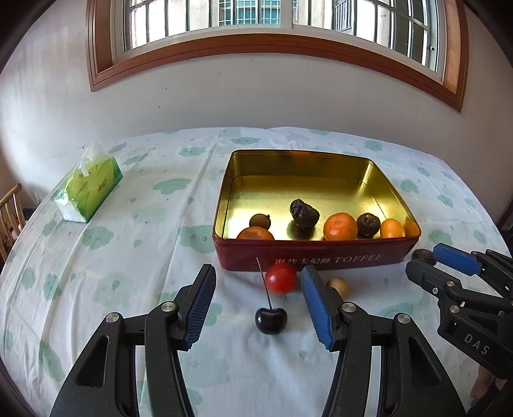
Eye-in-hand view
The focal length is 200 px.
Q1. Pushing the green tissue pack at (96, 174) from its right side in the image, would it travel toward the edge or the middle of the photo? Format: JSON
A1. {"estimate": "the edge"}

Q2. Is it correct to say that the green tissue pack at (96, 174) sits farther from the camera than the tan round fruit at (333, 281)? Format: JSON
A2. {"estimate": "yes"}

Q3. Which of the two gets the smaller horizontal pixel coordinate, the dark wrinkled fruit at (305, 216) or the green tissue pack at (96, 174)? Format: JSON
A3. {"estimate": "the green tissue pack"}

